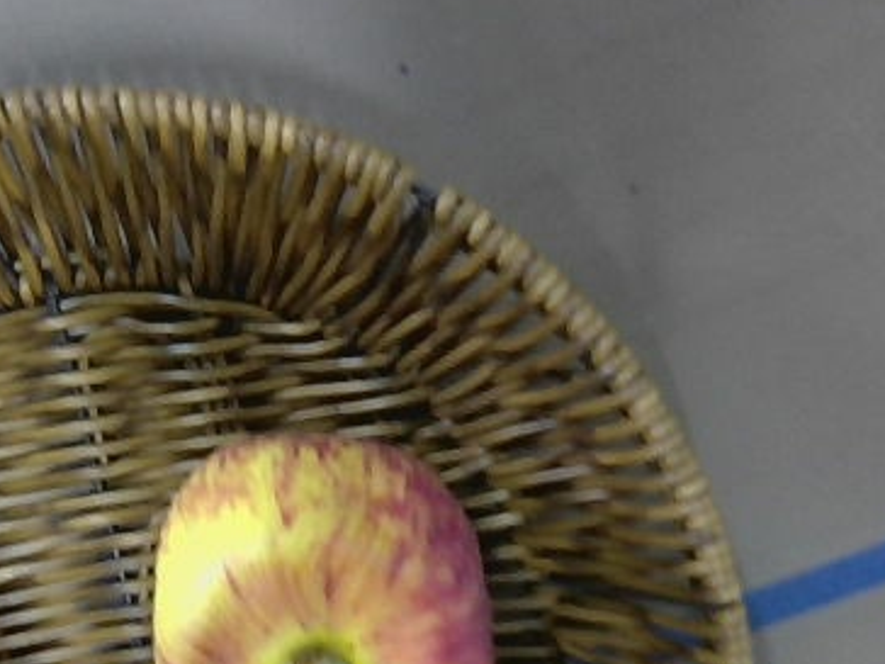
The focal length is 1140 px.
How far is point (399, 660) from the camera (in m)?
0.21
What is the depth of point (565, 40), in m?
0.24
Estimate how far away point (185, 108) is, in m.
0.21
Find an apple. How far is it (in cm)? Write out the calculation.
Location: (322, 606)
Edges: (154, 636), (492, 636)
Span in pixels = 492 - 154 = 338 px
Real span ≈ 6.5 cm
Depth = focal length * real span / span in pixels = 1140 * 6.5 / 338 = 21.9 cm
